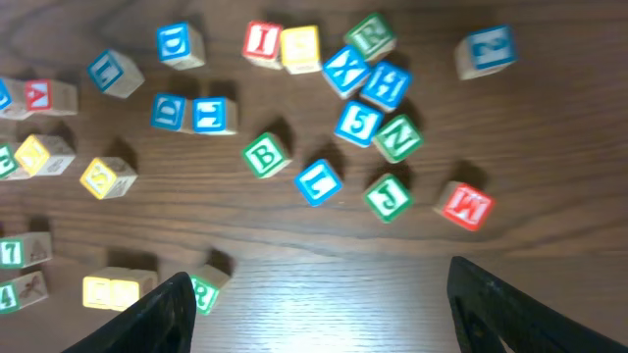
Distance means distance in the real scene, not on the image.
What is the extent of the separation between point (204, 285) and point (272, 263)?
0.065 metres

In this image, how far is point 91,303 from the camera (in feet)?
1.016

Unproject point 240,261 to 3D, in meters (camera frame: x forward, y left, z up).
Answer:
(0.316, 0.069, -0.086)

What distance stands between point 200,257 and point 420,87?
26.8 centimetres

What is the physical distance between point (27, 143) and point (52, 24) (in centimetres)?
13.4

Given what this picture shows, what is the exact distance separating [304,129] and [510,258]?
21.7cm

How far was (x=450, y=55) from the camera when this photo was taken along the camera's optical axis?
0.279 metres

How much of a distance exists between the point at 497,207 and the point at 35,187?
0.474 metres

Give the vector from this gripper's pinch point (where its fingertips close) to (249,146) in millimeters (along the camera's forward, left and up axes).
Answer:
(184, 53, 60)

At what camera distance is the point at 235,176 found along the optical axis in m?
0.313

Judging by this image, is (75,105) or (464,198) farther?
(75,105)

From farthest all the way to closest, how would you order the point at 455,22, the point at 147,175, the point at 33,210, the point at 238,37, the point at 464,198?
1. the point at 33,210
2. the point at 147,175
3. the point at 238,37
4. the point at 455,22
5. the point at 464,198

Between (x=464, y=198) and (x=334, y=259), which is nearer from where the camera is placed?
(x=464, y=198)

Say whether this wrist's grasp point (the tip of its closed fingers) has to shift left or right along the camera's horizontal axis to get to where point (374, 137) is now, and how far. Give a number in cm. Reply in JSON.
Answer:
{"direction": "right", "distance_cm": 5.3}

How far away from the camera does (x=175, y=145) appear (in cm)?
32.2

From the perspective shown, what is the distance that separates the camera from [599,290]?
0.878 feet

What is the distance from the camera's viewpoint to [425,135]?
0.285 m

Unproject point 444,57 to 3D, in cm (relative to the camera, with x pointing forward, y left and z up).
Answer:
(28.0, -11.8, 10.4)

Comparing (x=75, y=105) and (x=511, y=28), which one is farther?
(x=75, y=105)

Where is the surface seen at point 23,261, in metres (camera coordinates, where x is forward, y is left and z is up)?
(0.320, 0.292, -0.088)

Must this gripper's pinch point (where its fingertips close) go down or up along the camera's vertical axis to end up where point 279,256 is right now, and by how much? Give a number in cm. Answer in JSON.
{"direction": "down", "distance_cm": 4.5}

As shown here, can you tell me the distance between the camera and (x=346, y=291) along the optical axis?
0.988 ft

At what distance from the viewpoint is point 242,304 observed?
0.318m

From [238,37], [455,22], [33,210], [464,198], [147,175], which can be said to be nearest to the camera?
[464,198]

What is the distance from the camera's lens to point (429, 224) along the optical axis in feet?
0.942

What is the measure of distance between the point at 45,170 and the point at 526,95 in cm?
46.2

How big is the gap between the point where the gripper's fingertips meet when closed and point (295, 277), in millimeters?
224
